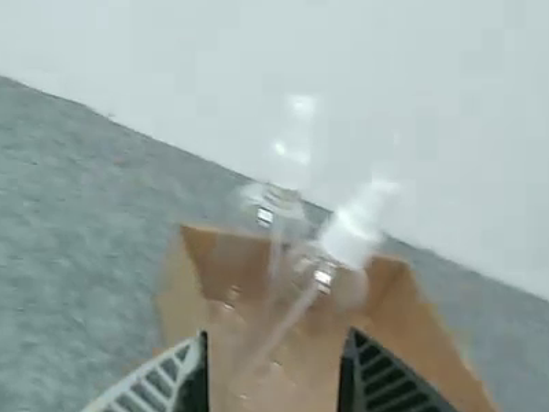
camera-to-point 43,43 distance (cm): 60
measured distance point 159,61 to point 74,151 (cm): 13
larger camera distance point 159,61 or point 11,179: point 159,61
lens-to-point 74,151 distance (cm): 52
